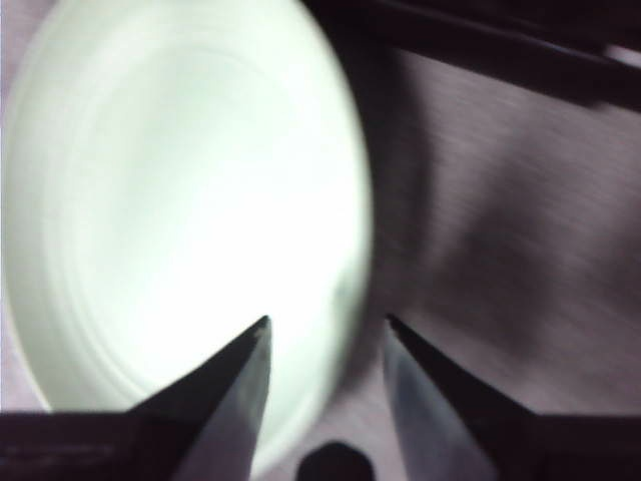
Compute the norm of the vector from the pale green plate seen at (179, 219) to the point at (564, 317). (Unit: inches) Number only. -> 5.9
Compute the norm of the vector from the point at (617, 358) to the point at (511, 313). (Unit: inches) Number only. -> 1.1
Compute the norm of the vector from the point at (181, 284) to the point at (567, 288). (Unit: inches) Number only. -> 5.7
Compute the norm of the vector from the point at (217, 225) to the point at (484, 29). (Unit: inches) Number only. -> 4.7
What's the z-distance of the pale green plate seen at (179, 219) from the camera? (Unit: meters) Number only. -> 0.194
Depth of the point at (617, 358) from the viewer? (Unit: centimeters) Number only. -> 11.9
